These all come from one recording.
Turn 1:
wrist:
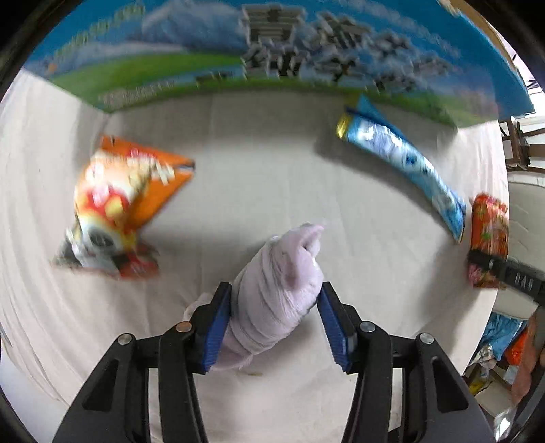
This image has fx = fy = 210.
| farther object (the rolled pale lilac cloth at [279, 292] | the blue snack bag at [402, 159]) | The blue snack bag |
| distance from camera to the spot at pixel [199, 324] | 7.4 cm |
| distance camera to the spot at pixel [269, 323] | 9.2 cm |
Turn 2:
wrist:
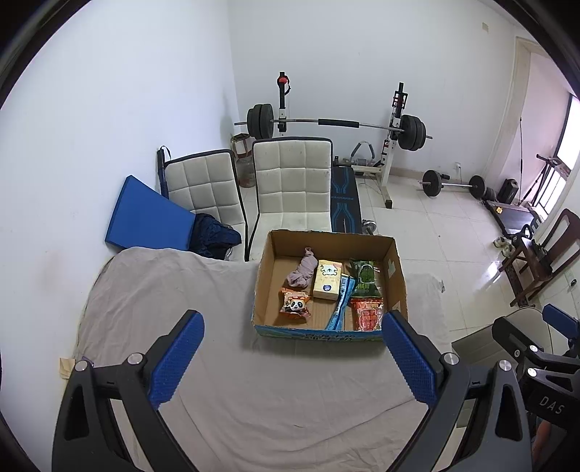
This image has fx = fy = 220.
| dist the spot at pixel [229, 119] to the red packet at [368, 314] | 189.9 cm |
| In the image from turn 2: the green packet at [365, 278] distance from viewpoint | 54.4 cm |
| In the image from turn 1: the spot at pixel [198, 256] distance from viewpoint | 12.1 cm |
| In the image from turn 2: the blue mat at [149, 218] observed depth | 79.5 cm |
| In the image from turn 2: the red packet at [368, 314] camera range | 49.5 cm |
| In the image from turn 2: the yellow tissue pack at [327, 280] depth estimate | 54.6 cm |
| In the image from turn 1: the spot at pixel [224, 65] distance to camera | 9.6 cm |
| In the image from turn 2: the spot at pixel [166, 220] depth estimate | 88.4 cm |
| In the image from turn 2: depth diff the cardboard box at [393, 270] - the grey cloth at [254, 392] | 10.5 cm |
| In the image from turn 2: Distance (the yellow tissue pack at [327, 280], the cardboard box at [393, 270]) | 17.2 cm |
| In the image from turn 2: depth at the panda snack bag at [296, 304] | 49.7 cm |
